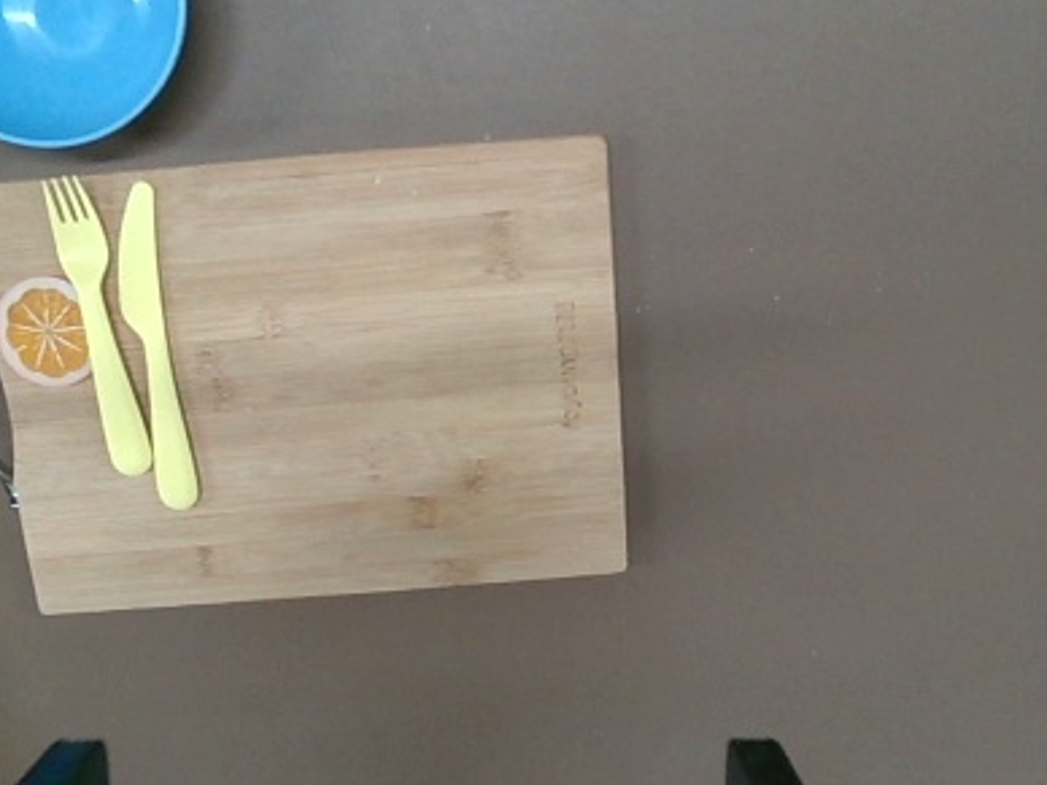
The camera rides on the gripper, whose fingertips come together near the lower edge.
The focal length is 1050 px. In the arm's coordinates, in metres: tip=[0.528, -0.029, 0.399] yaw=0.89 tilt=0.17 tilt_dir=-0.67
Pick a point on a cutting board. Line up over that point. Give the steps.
Cutting board: pixel (389, 316)
Where the gripper would land: (464, 292)
Gap right in the image ≈ -0.039 m
Gap up in the image ≈ -0.012 m
Image right, in the arm's axes = (cos(yaw), sin(yaw)) = (cos(0.89), sin(0.89)) = (0.629, 0.777)
Image up, in the arm's axes = (-sin(yaw), cos(yaw)) = (-0.777, 0.629)
Move = gap right × image right + gap up × image up = -0.039 × (0.629, 0.777) + (-0.012) × (-0.777, 0.629) = (-0.015, -0.038) m
New position = tip + move = (0.528, -0.029) + (-0.015, -0.038) = (0.513, -0.067) m
Length of the move = √((-0.015)² + (-0.038)²) = 0.041 m
Already lined up (within 0.02 m)? 0.041 ≥ 0.02, so no
